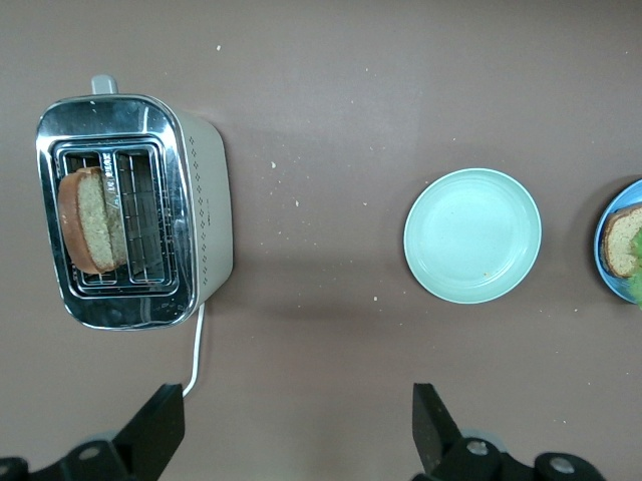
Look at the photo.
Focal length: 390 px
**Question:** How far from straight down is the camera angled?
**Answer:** 9 degrees

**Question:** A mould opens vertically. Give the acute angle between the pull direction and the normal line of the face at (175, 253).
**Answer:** 3 degrees

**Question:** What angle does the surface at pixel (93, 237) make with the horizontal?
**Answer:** 88 degrees

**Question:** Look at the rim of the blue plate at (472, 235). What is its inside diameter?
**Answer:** 7.2 inches

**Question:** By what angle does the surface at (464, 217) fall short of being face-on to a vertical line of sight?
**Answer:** 1 degree

